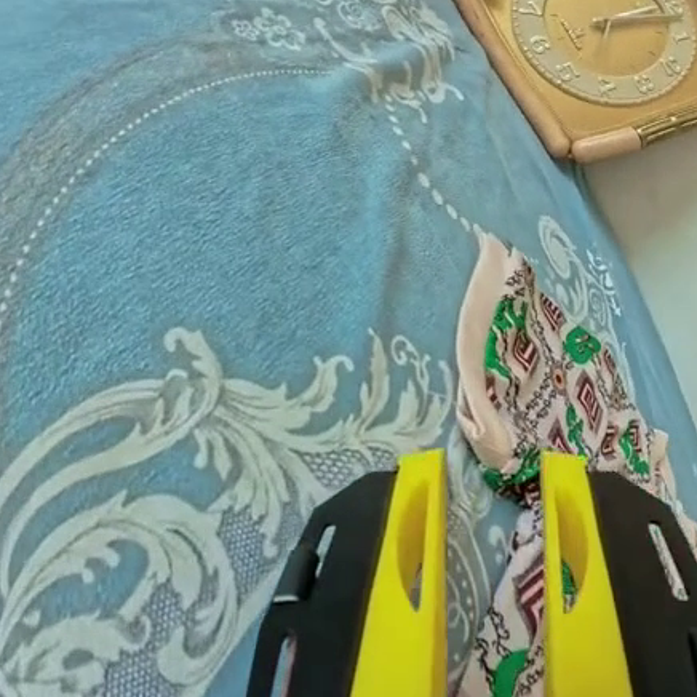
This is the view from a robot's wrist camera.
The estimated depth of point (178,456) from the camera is 11.9 cm.
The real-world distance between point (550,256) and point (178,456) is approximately 35.8 cm.
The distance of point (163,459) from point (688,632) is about 12.7 cm.
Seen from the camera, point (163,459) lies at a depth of 11.6 cm.
